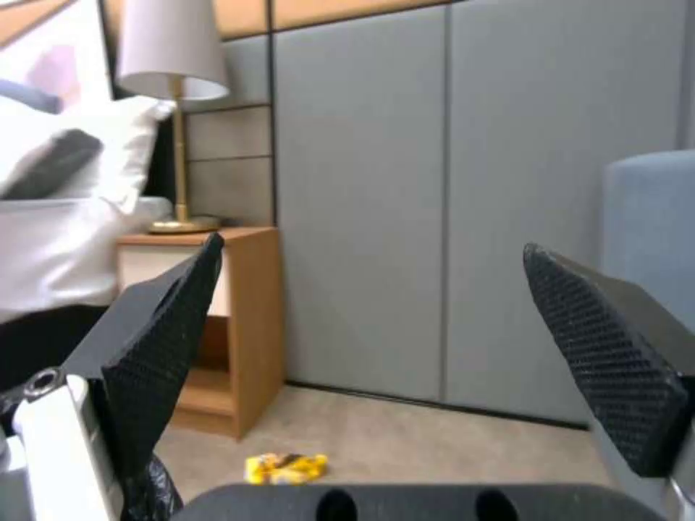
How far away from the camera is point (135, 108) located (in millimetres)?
1158

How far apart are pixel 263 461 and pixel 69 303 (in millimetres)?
601

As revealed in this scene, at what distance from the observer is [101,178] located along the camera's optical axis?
106.7 centimetres

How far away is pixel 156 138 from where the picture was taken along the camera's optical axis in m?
1.264

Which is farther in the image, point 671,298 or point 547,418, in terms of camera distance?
point 547,418

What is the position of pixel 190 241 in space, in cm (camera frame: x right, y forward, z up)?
(-41.3, 92.1, 3.9)

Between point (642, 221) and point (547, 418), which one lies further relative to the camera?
point (547, 418)

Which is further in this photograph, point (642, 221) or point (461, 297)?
point (461, 297)

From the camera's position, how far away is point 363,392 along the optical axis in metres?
1.156

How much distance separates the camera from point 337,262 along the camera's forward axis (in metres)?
1.141

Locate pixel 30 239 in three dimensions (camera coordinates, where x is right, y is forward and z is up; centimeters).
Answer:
(-76.2, 84.0, 3.8)

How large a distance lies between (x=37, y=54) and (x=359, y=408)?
1.531 metres

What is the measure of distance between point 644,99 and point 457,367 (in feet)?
2.264

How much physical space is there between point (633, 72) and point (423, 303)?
672 millimetres

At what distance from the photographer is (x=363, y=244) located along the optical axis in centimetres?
110.8

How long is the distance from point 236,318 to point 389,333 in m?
0.459

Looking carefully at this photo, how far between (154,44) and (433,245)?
34.04 inches

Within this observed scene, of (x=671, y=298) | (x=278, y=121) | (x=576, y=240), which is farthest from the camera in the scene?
(x=278, y=121)

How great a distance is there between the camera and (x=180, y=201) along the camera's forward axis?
43.37 inches

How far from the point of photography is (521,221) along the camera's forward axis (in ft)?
3.113

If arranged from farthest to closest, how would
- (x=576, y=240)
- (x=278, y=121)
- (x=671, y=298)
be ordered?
(x=278, y=121) > (x=576, y=240) > (x=671, y=298)

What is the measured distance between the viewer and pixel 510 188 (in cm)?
94.9

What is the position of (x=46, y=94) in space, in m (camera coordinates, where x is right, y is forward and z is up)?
(-1.126, 1.307, 0.468)
